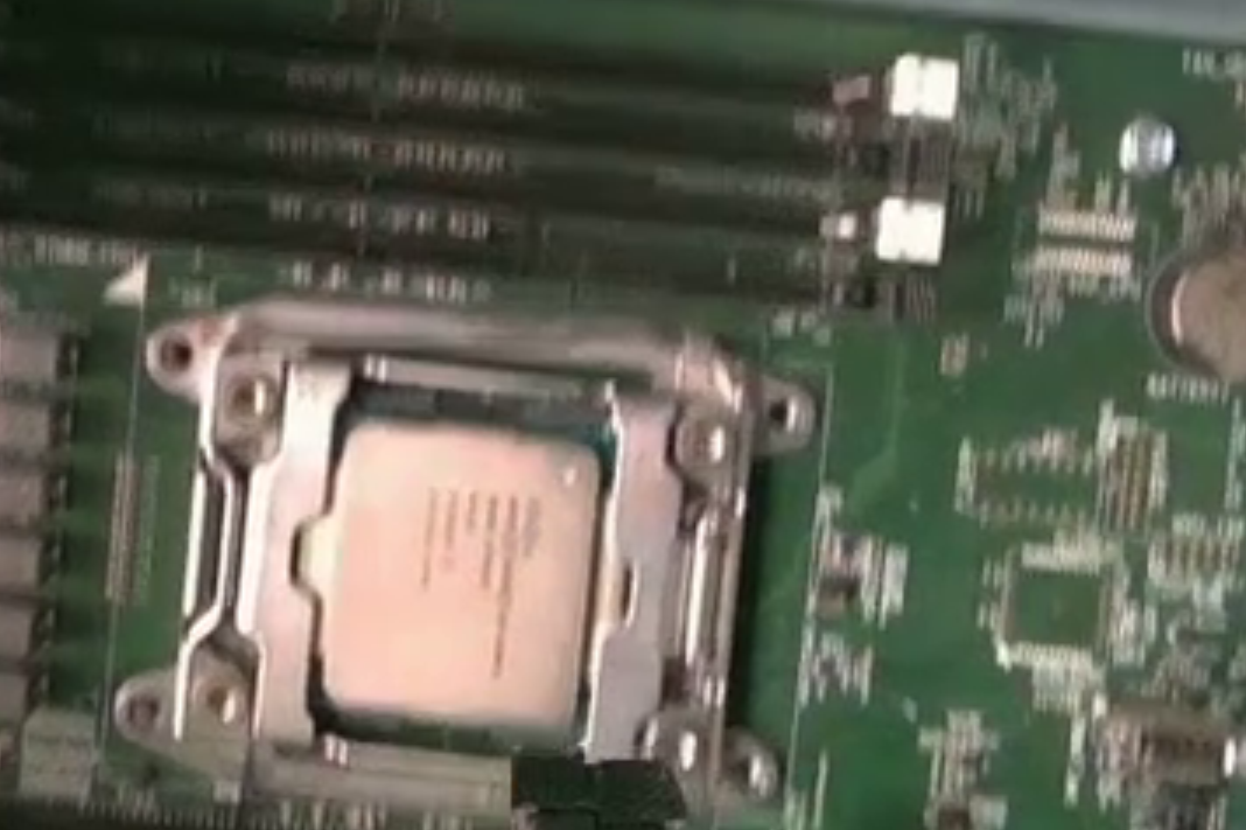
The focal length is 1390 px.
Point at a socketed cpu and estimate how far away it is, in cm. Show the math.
Pixel: (460, 572)
Edges: (435, 723), (457, 422)
Size in the image = sqrt((457 - 435)**2 + (723 - 422)**2) = 302 px
Actual size ~ 4.6 cm
Depth = focal length * actual size / size in the image = 1390 * 4.6 / 302 = 21.2 cm
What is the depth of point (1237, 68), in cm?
21.8
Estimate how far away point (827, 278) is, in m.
0.215
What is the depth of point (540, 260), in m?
0.217
